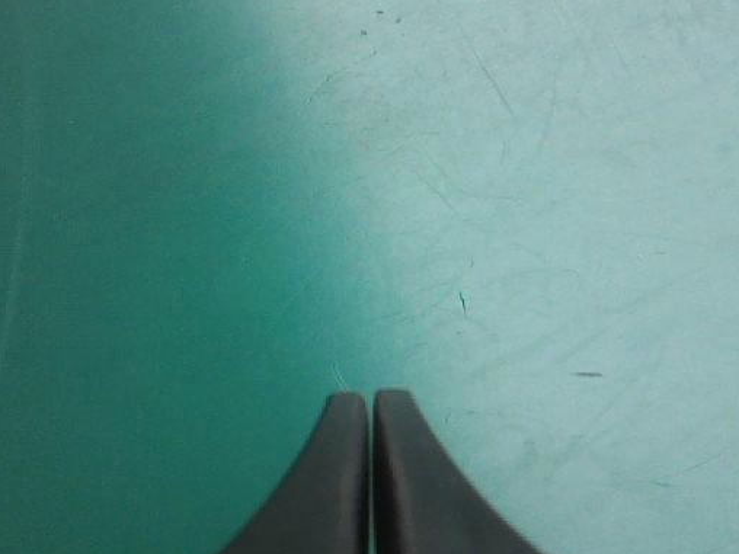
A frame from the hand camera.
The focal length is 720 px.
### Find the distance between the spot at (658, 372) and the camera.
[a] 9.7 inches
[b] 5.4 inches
[a]

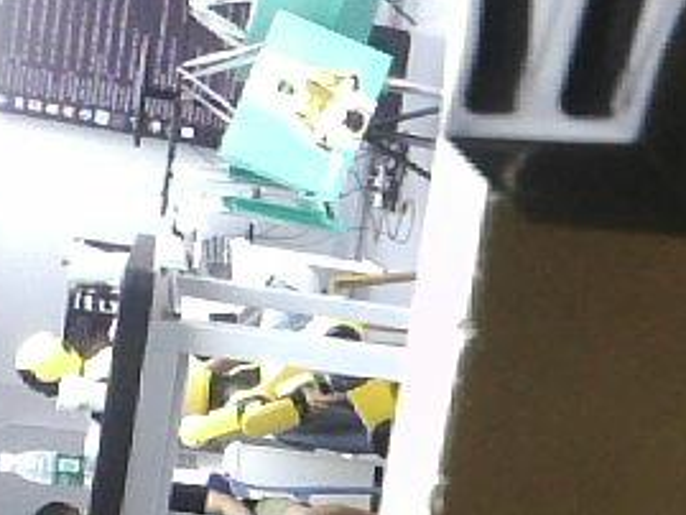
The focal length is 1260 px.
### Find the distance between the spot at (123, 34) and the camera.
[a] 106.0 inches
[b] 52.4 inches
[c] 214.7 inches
[c]

